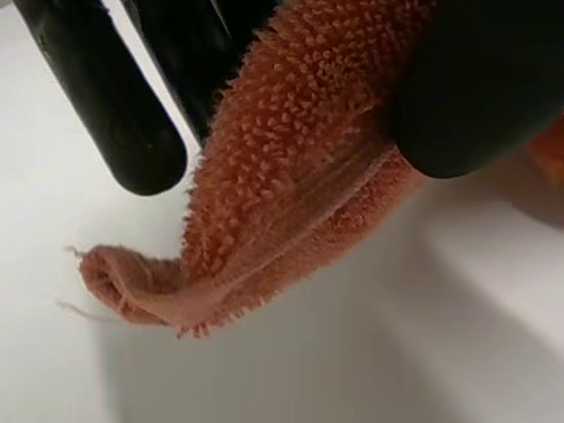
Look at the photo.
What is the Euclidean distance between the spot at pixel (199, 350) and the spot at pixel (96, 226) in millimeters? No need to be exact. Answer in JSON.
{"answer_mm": 106}
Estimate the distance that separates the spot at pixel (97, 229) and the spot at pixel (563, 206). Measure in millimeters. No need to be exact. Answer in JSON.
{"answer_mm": 217}
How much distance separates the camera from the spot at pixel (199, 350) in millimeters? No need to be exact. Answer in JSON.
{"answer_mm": 244}
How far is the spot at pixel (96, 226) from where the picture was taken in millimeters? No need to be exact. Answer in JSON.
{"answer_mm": 316}
